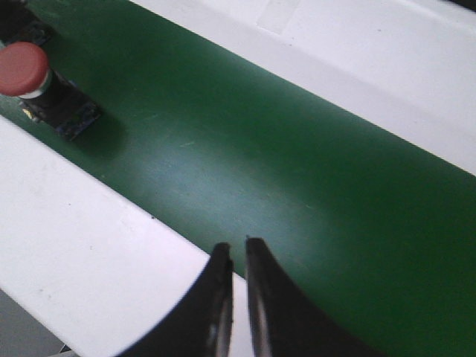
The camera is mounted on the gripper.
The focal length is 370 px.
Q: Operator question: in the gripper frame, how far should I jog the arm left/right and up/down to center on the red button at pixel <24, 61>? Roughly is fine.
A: Left 0.14 metres / up 0.05 metres.
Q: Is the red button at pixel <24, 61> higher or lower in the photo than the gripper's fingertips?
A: Higher.
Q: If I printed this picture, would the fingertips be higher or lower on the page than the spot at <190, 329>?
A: Higher.
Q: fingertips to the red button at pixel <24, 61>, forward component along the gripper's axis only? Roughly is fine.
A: 0.14 metres.
